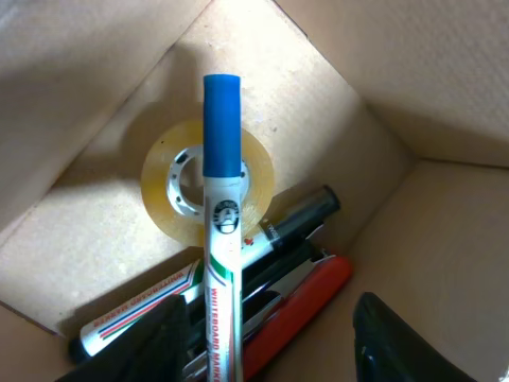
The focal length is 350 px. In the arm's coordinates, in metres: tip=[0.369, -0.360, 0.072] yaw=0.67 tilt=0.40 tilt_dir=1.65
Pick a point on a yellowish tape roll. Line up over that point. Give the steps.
Yellowish tape roll: at (181, 137)
Where the gripper would land: (246, 280)
Gap right in the picture ≈ -0.021 m
Gap up in the picture ≈ 0.049 m
Picture right, in the arm's axes = (cos(yaw), sin(yaw)) = (cos(0.67), sin(0.67)) = (0.784, 0.621)
Picture up, in the arm's axes = (-sin(yaw), cos(yaw)) = (-0.621, 0.784)
Move = gap right * picture right + gap up * picture up = -0.021 * (0.784, 0.621) + 0.049 * (-0.621, 0.784) = (-0.047, 0.025) m
Target = tip + move = (0.369, -0.360) + (-0.047, 0.025) = (0.322, -0.335) m
Distance to move = sqrt((-0.047)^2 + 0.025^2) = 0.053 m
Lined up already (within 0.02 m)? 0.053 >= 0.02, so no
